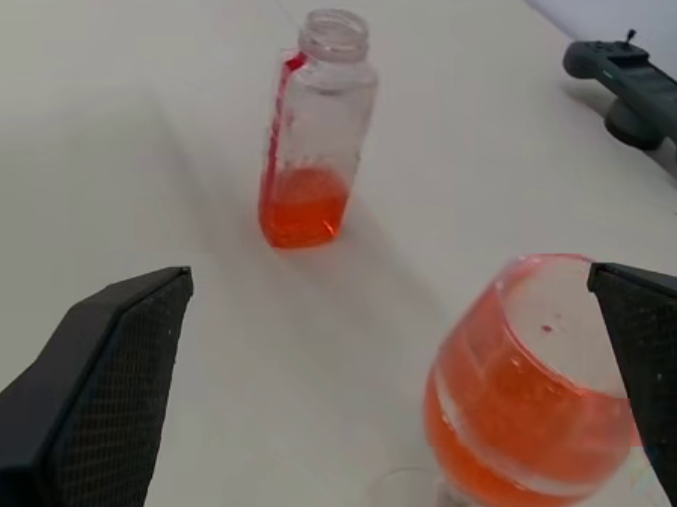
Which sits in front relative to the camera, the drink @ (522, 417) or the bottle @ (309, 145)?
drink
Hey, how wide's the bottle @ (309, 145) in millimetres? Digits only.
57
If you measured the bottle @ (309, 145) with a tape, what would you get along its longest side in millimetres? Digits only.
156
